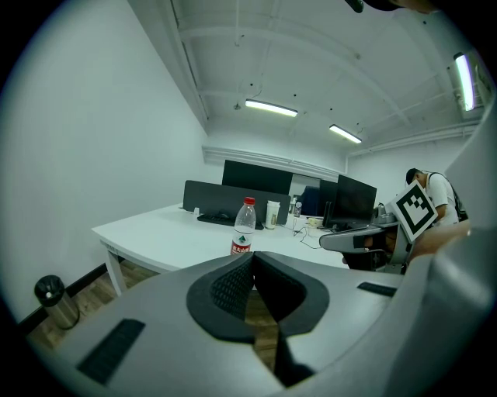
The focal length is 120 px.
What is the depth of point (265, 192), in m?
0.87
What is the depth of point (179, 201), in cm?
221.9
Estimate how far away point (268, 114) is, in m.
3.07
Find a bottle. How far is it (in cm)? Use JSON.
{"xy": [245, 218], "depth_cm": 34.1}
